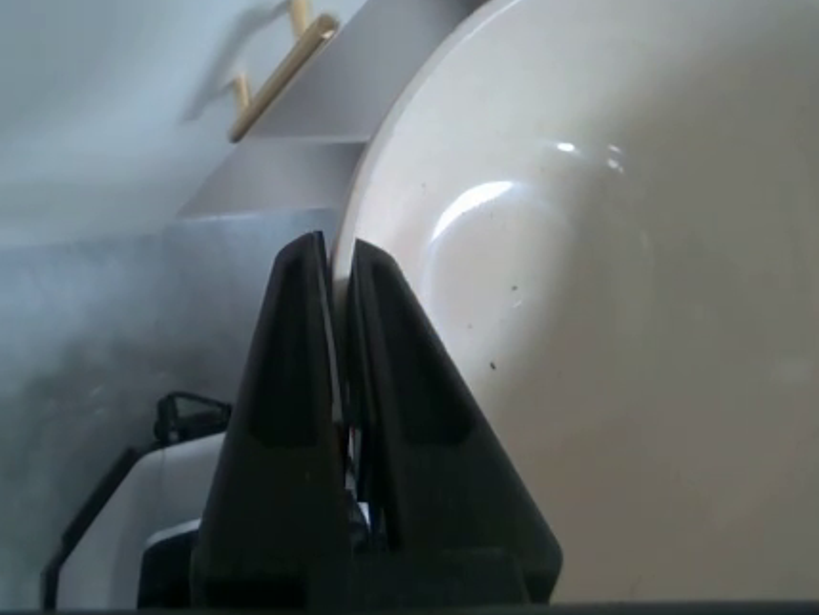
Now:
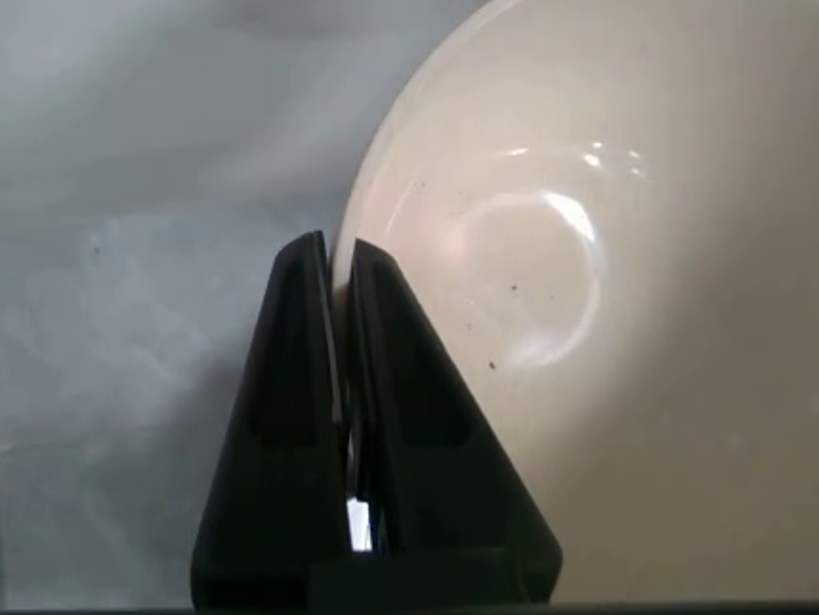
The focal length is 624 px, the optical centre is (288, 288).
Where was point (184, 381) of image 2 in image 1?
[6, 387]
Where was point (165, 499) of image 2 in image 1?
out of view
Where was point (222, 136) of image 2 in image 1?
[65, 207]
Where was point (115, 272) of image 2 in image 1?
out of view
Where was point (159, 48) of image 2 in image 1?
[46, 169]
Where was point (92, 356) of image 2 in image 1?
out of view
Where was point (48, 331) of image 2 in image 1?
out of view
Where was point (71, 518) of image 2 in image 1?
out of view
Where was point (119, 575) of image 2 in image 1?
out of view
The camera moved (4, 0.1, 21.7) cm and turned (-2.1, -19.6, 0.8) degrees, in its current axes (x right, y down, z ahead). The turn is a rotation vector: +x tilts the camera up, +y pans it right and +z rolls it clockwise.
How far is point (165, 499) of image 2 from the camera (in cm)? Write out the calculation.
Same point in image 1: out of view, so can't triangulate
Depth ≈ 67.6 cm
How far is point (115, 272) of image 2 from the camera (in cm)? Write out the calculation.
Same point in image 1: out of view, so can't triangulate
Depth ≈ 68.3 cm
